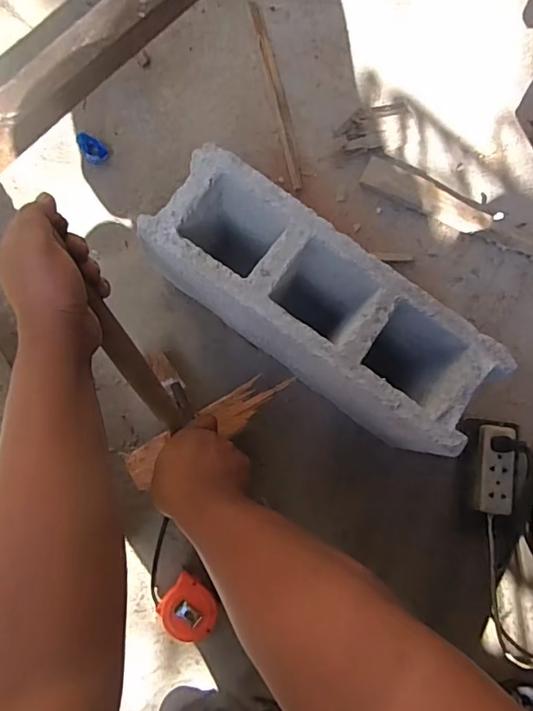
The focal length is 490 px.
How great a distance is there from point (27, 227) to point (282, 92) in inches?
19.07

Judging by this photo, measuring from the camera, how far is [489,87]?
2.462ft

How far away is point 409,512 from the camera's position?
656mm

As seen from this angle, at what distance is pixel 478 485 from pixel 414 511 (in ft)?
0.295

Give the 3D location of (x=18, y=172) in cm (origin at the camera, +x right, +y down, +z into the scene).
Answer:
(-33.2, -24.4, 65.7)

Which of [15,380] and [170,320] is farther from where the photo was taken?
[170,320]

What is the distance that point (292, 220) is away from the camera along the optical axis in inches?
19.22

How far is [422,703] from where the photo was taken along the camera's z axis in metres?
0.192

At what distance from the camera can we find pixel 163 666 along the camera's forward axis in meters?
0.601

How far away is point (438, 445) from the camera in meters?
0.471

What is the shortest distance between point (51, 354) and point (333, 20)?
0.675m

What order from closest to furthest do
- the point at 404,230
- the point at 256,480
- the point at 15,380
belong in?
the point at 15,380 → the point at 256,480 → the point at 404,230

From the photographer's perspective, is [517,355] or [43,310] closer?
[43,310]

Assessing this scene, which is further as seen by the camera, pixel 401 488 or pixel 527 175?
pixel 527 175

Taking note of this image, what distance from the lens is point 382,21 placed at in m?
0.752

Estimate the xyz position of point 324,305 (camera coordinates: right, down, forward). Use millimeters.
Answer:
(75, -63, 629)

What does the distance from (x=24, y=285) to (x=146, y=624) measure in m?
0.462

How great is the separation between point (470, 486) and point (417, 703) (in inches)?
19.52

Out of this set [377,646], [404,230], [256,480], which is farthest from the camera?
[404,230]

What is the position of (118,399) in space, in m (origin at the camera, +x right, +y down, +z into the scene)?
(-0.195, 0.058, 0.641)

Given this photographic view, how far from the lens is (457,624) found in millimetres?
629

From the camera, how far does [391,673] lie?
207 millimetres

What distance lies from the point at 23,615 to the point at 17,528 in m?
0.050
